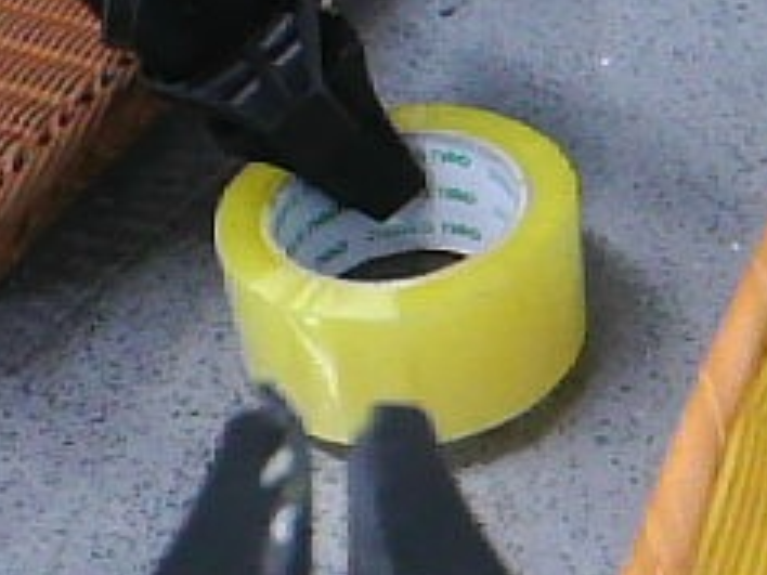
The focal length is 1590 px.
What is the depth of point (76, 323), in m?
0.530
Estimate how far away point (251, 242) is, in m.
0.462
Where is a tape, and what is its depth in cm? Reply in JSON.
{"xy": [466, 342], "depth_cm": 43.8}
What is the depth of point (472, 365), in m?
0.442
